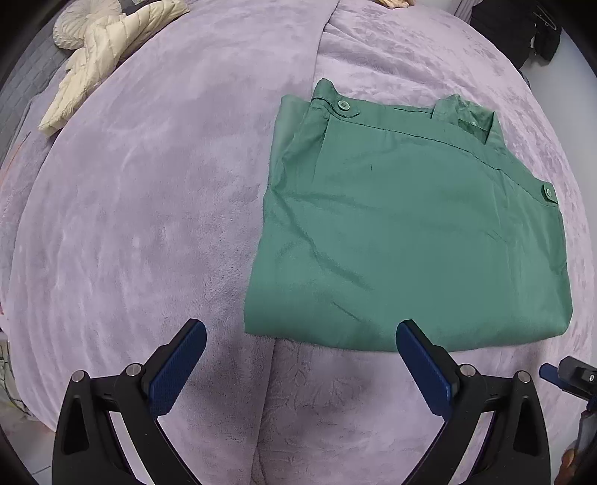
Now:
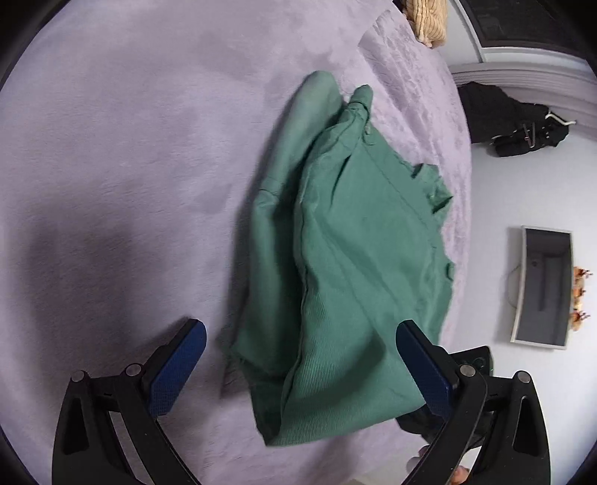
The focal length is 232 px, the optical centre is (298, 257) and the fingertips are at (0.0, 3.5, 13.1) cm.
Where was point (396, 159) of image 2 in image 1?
[402, 111]
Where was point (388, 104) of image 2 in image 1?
[373, 77]
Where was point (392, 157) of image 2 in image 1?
[393, 112]
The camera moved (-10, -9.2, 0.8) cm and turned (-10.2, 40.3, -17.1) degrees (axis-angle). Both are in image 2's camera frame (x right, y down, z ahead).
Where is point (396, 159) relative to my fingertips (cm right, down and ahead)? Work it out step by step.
In image 1: (402, 111)
Lens distortion: too large to triangulate
Estimated depth: about 22.3 cm
Right of the camera: about 10.8 cm
Down from the camera: about -10.8 cm
Offset = (right, down, depth) - fingertips = (10.8, -10.8, 22.3) - (0.0, 3.5, 13.1) = (10.8, -14.3, 9.2) cm
Between the fingers? no
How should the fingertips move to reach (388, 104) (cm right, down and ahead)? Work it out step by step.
In image 1: (373, 77)
Lens distortion: too large to triangulate
Estimated depth: about 22.4 cm
Right of the camera: about 11.0 cm
Down from the camera: about -18.7 cm
Offset = (right, down, depth) - fingertips = (11.0, -18.7, 22.4) - (0.0, 3.5, 13.1) = (11.0, -22.2, 9.3) cm
Between the fingers? no
